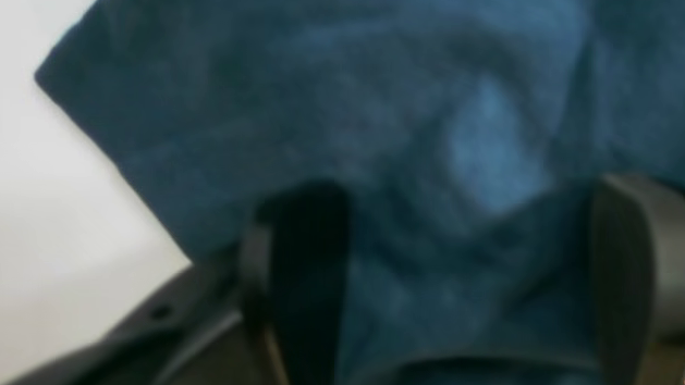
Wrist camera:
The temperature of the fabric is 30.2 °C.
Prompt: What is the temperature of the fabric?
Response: 30.2 °C

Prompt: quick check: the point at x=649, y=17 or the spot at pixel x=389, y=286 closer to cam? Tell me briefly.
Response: Closer: the point at x=649, y=17

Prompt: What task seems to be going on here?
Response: Handling a piece of fabric

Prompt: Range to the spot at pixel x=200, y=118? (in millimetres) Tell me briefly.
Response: 143 mm.

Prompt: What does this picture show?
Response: A blurry close-up of dark blue fabric with dark gripper fingers at the bottom and right edges, and a pale surface on the left.

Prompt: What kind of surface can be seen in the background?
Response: A plain, pale off-white surface is visible on the left.

